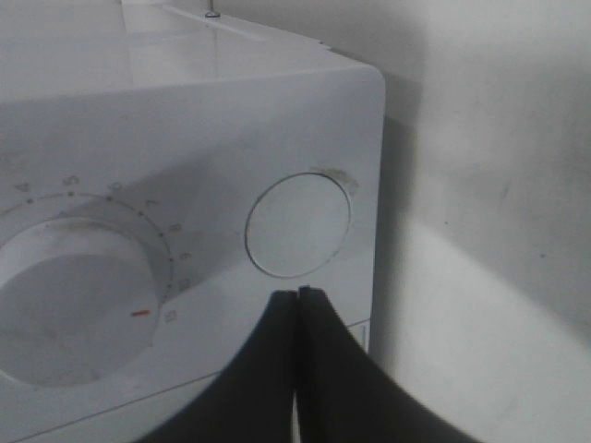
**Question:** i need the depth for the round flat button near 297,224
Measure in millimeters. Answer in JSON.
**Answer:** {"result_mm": 139}

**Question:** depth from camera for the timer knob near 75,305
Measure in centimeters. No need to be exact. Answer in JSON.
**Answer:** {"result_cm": 10}

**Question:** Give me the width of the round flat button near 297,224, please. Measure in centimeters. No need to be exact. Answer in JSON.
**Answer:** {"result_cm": 4}

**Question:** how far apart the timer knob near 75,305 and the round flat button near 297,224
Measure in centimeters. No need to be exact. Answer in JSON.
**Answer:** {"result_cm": 6}

